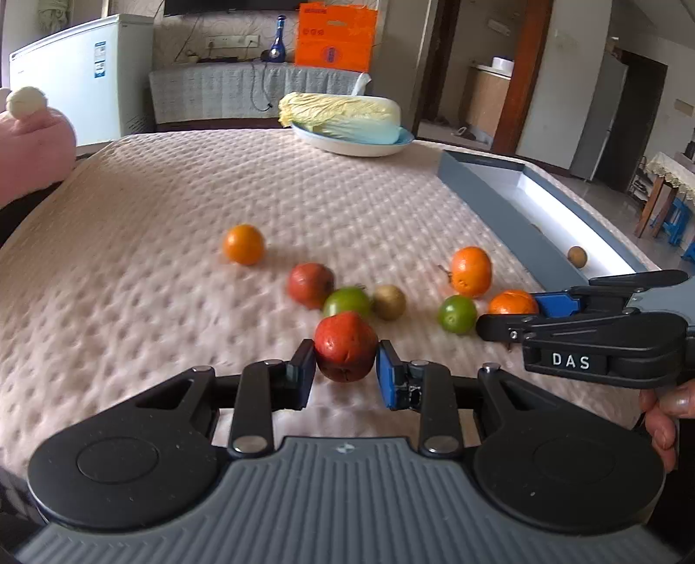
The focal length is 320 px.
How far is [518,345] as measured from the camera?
0.210 metres

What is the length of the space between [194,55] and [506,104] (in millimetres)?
2497

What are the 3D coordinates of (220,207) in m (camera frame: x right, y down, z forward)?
(-0.125, -0.064, 0.303)

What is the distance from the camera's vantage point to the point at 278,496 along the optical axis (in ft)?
0.147

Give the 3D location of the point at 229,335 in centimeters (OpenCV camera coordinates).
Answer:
(-7.2, 3.9, 18.6)

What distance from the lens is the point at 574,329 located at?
0.128m

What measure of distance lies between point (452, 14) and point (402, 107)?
1802 mm

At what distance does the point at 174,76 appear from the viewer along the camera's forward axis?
52.43 inches

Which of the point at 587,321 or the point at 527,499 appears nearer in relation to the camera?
the point at 527,499

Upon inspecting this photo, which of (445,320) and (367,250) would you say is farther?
(367,250)

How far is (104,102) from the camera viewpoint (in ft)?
3.684

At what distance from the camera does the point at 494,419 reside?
2.80 inches

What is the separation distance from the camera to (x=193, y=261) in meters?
0.234

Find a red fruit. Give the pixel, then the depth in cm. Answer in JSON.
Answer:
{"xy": [345, 343], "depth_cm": 13.8}

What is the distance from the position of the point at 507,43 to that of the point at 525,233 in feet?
12.916

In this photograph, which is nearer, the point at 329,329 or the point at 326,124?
the point at 329,329

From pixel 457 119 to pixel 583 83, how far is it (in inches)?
62.69

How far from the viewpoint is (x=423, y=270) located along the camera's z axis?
0.268m
